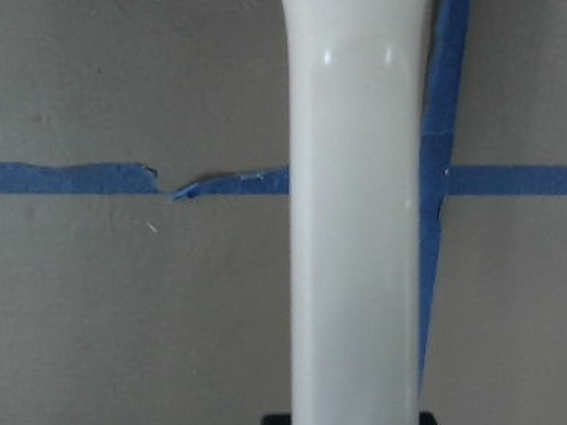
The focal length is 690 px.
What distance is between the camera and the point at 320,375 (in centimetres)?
12.9

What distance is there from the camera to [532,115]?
19.9 cm

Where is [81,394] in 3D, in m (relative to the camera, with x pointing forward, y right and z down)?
(0.240, -0.070, 0.063)

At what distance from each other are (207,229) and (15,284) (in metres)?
0.06

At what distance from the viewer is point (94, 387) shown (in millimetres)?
239

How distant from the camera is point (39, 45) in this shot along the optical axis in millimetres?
188

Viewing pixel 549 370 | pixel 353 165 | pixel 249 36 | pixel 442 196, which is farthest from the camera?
pixel 549 370

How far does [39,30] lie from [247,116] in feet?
0.20

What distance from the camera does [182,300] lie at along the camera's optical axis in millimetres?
225

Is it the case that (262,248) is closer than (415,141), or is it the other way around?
(415,141)

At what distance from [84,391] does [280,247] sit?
0.09m

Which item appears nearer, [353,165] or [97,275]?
[353,165]

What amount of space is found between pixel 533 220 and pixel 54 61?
150 millimetres

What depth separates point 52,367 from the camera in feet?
0.77

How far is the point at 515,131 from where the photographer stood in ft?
0.66

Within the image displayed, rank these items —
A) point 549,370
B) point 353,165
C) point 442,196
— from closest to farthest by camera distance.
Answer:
point 353,165 < point 442,196 < point 549,370

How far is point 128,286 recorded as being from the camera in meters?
0.22

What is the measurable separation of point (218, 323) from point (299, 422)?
0.327ft

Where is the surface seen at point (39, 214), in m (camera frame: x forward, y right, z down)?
(0.210, -0.074, 0.001)

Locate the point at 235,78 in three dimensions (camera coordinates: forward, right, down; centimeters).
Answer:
(19.3, -1.3, -3.8)

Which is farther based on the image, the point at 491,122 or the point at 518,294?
the point at 518,294

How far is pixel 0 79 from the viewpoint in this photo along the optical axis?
192 mm
